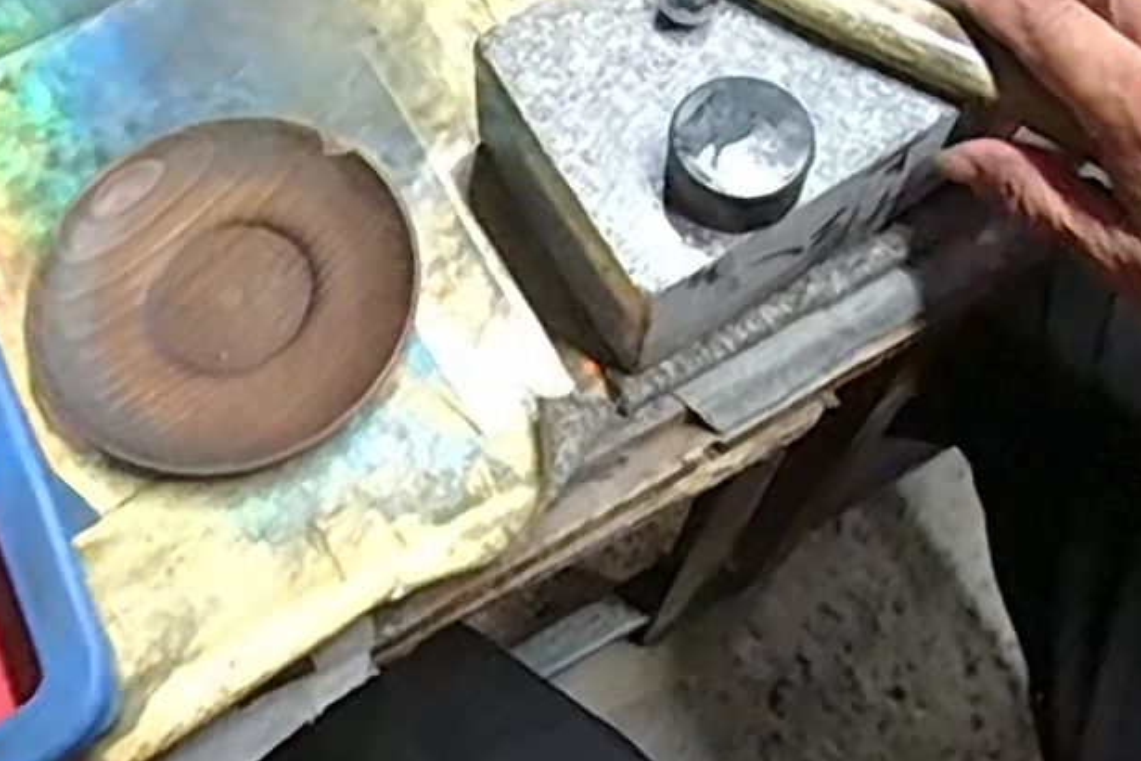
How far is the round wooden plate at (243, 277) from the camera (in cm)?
40.4
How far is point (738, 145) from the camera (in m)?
0.34
